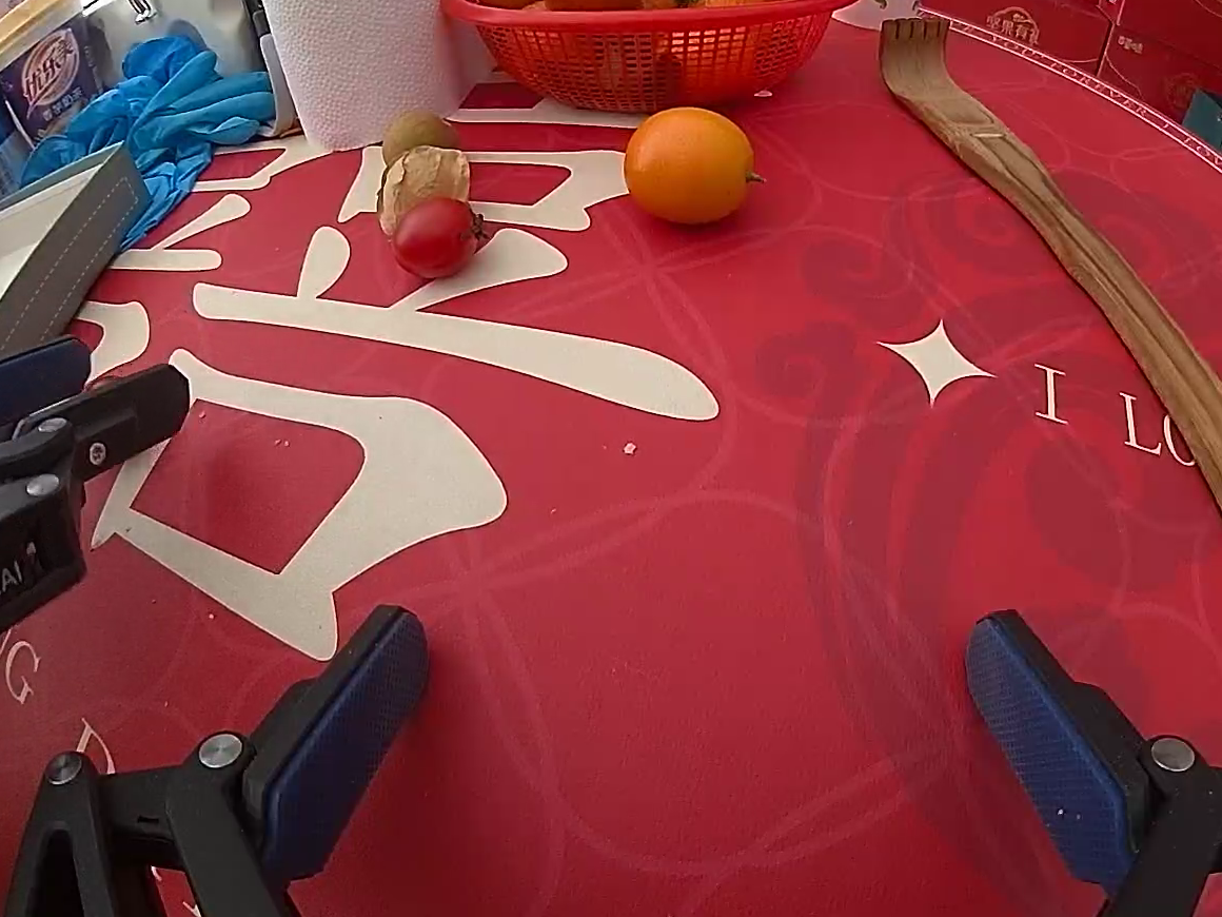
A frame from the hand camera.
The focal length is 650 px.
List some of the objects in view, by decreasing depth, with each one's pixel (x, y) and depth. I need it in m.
- dried physalis fruit: [410, 130], 0.184 m
- dried physalis fruit: [424, 173], 0.167 m
- orange fruit: [685, 164], 0.161 m
- red cherry tomato: [437, 237], 0.159 m

